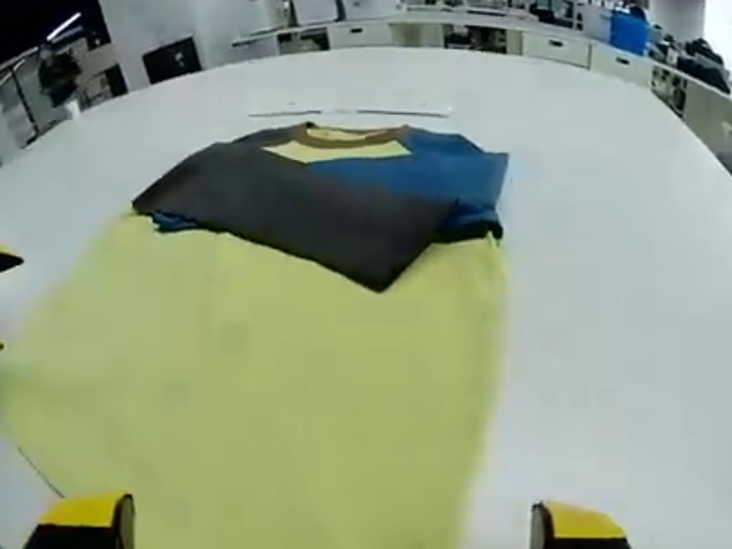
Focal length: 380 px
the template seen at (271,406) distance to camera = 0.168 m
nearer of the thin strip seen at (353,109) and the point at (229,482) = The point at (229,482)
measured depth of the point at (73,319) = 0.231 m
